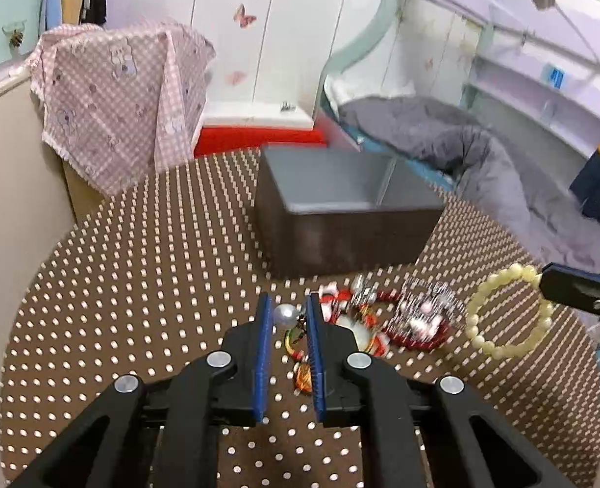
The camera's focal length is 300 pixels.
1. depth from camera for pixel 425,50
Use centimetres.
approx. 155 cm
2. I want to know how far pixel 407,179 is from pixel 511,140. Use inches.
approx. 76 in
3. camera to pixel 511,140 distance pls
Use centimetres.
approx. 156 cm
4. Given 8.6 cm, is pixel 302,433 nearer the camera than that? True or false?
false
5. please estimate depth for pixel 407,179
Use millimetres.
approx. 257 mm
